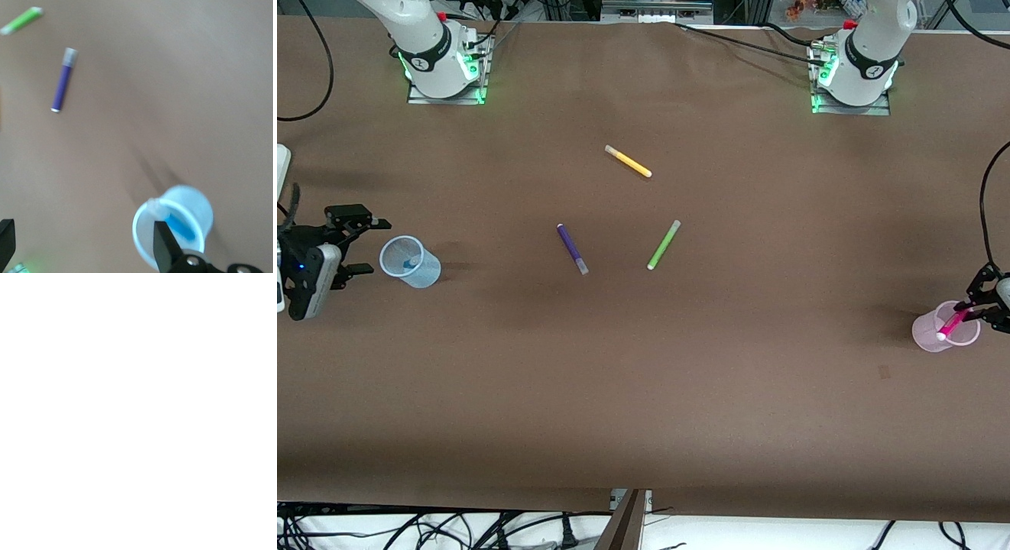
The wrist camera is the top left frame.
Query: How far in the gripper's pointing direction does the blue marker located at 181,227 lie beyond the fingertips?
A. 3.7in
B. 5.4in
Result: B. 5.4in
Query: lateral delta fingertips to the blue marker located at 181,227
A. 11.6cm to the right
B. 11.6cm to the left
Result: A. 11.6cm to the right
